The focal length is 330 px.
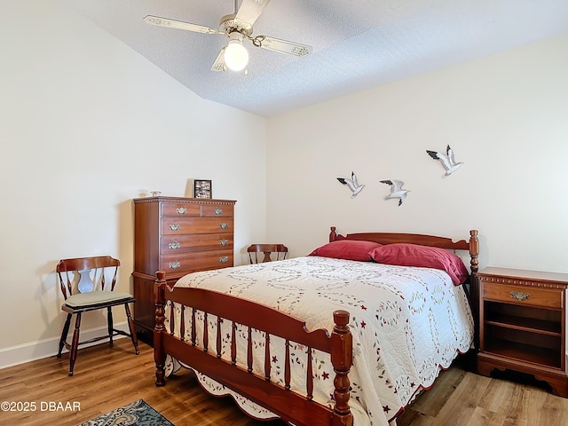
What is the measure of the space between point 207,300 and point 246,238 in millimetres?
2655

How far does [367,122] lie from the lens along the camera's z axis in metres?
3.84

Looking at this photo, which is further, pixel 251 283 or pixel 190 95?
pixel 190 95

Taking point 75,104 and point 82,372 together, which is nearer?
point 82,372

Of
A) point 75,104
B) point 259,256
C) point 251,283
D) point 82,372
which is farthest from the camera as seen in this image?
point 259,256

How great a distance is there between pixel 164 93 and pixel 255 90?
1.04 metres

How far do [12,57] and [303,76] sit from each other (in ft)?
8.58

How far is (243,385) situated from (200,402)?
21.1 inches

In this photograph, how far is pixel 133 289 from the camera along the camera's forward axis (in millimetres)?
3531

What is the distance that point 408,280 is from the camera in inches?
88.2

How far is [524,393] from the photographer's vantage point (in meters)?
2.29

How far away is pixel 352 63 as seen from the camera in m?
3.23

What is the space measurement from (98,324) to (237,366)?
211 centimetres

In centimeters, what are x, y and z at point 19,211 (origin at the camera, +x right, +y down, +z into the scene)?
(-225, -1, 280)

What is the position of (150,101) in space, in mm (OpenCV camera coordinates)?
(-1478, -1232, 3645)

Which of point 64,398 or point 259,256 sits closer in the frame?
point 64,398

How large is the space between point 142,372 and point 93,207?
1.64 meters

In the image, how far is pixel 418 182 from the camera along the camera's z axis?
3.42 meters

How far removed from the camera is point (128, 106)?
137 inches

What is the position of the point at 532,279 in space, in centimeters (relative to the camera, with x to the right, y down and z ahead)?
(177, 47, 235)

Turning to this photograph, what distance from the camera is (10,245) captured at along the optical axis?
2.76 meters

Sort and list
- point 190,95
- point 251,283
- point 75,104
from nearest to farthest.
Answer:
point 251,283 < point 75,104 < point 190,95

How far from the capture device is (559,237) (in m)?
2.64
